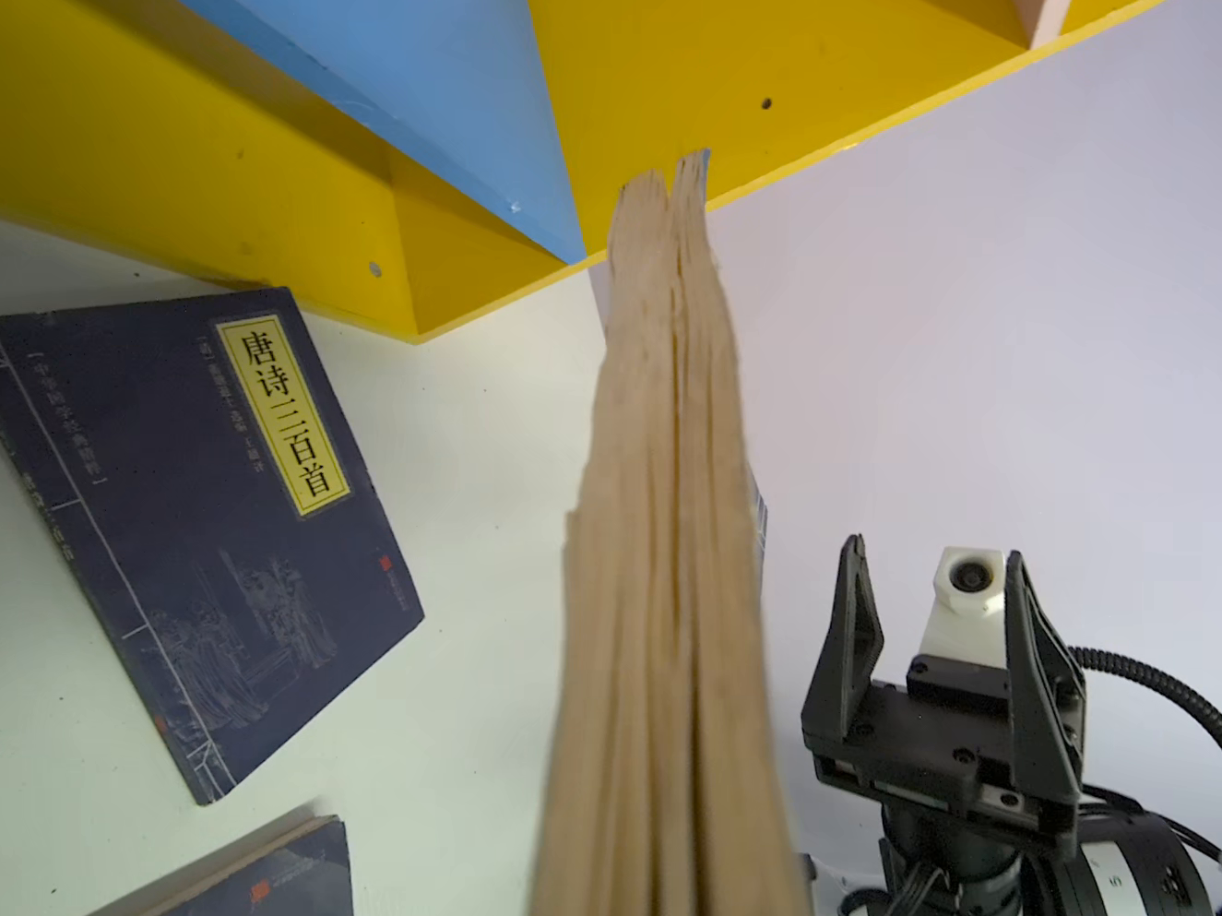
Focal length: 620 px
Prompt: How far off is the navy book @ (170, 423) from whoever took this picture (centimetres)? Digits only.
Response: 26.7

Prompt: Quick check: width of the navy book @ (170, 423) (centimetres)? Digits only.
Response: 13.5

